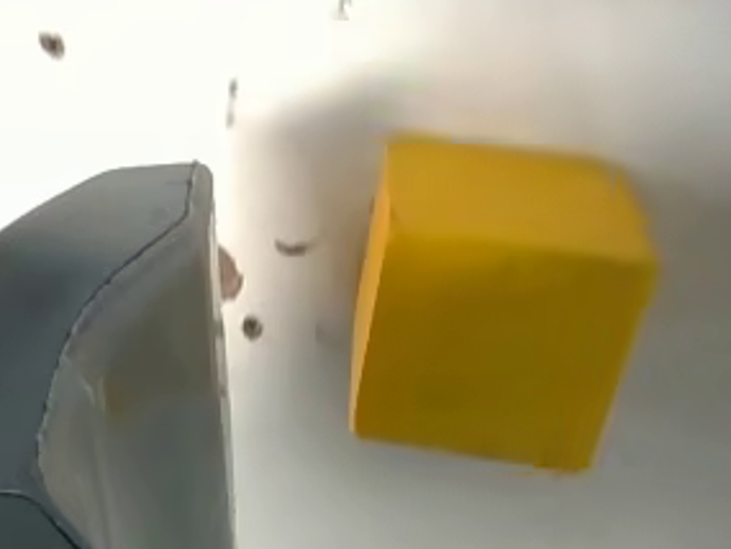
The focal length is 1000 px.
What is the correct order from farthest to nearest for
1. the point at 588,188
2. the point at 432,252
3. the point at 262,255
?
the point at 262,255 → the point at 588,188 → the point at 432,252

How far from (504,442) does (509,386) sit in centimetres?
1.1

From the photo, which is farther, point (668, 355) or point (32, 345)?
point (668, 355)

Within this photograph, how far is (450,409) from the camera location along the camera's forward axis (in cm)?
16.5

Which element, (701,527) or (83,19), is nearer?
(83,19)

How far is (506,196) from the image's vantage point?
0.17m

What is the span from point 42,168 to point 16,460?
0.425 ft

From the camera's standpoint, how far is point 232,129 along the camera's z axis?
188mm

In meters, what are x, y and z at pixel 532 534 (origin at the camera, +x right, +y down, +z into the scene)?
(0.036, 0.058, 0.232)

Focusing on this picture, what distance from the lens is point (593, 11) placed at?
17.7 cm

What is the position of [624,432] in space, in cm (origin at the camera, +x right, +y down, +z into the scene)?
(5.2, 3.3, 21.8)

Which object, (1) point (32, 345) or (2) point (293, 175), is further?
(2) point (293, 175)

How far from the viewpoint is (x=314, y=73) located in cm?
18.3

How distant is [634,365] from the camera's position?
0.21 metres

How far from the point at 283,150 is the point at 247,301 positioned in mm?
35

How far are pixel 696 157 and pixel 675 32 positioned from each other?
0.93 inches

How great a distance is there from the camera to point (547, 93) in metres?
0.18

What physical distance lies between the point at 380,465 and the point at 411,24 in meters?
0.10

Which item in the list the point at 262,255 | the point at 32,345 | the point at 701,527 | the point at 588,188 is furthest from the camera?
the point at 701,527

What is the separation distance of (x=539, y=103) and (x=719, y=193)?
1.44 inches

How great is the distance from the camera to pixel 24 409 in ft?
0.26

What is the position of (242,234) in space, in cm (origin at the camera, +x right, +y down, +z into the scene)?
(-2.5, -0.8, 19.9)

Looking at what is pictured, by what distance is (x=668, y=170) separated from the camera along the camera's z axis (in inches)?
7.48
